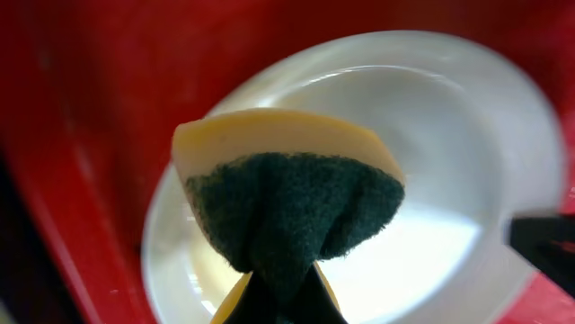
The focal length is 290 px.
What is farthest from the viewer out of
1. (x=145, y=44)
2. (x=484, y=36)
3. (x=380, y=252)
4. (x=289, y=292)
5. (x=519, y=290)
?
(x=519, y=290)

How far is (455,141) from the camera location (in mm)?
139

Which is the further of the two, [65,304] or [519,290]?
[519,290]

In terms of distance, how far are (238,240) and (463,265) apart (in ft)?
0.505

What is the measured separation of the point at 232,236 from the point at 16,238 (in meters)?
0.101

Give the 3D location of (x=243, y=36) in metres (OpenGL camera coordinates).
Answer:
(-0.017, 0.047, -0.109)

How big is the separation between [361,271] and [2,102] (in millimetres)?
171

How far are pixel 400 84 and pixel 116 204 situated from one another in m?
0.132

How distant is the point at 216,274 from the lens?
0.142m

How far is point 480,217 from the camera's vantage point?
0.159 m

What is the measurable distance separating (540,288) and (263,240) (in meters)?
0.224

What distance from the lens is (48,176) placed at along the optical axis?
112mm

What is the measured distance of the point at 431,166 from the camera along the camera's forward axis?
0.142 meters

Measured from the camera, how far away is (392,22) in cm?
11.5

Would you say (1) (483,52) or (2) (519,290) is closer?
(1) (483,52)

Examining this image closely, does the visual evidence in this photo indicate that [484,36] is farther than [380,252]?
No

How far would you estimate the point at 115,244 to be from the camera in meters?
0.129

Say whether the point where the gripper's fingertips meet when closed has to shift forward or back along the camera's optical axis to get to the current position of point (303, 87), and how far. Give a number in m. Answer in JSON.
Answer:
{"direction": "forward", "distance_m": 0.025}

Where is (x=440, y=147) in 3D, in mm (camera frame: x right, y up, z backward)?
(73, 7, -139)

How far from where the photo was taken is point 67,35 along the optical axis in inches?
3.89

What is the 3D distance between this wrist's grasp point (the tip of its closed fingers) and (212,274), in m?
0.062

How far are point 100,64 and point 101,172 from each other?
42 millimetres

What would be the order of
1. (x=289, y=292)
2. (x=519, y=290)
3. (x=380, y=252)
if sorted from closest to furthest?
(x=289, y=292), (x=380, y=252), (x=519, y=290)

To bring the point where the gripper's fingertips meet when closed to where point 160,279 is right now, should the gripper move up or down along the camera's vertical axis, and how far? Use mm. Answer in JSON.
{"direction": "down", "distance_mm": 21}

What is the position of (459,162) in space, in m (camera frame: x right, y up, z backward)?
(0.085, 0.000, -0.144)

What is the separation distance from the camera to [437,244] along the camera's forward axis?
0.160 metres

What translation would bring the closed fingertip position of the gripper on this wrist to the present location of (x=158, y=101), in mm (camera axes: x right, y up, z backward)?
(-49, 57, -17)
